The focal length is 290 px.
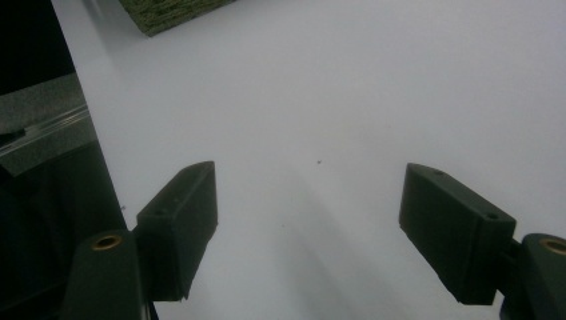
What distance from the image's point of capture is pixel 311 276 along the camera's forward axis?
165mm

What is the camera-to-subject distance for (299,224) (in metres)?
0.18

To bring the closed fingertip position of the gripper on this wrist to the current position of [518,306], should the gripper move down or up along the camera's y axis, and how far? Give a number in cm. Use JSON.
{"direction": "down", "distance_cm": 2.5}

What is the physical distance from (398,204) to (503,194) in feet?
0.22

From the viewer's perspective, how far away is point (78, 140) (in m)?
1.03

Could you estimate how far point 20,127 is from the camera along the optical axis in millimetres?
1089

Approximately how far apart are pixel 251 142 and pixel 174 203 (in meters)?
0.15

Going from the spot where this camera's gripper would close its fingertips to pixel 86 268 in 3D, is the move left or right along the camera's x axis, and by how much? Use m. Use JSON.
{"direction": "left", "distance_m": 0.048}

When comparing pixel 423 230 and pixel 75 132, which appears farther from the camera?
pixel 75 132

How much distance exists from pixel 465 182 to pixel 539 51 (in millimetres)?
165

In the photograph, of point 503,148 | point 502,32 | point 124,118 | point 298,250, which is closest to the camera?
point 298,250

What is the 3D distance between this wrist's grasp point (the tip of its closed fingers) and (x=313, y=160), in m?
0.10

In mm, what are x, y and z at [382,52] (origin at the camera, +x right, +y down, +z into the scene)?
(94, -101, 272)

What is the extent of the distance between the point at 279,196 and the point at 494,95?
190mm

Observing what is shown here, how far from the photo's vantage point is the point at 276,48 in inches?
11.33

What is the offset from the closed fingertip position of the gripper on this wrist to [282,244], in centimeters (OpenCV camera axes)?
(-0.9, 4.5, 6.5)

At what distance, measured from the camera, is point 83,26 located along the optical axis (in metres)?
0.34

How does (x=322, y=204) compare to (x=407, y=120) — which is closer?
(x=322, y=204)

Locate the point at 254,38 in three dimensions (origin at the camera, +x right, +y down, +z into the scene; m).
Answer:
(-0.029, -0.127, 0.302)

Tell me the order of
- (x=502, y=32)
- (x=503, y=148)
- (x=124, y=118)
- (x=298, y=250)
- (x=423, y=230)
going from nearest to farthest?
1. (x=423, y=230)
2. (x=298, y=250)
3. (x=503, y=148)
4. (x=124, y=118)
5. (x=502, y=32)

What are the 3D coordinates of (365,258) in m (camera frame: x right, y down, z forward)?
(0.048, 0.057, 0.168)

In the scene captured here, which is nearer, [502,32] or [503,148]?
[503,148]

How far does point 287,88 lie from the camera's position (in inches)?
10.02

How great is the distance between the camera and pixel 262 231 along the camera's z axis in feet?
0.60

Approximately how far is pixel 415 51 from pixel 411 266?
199mm

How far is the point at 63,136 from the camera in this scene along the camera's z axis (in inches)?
41.38
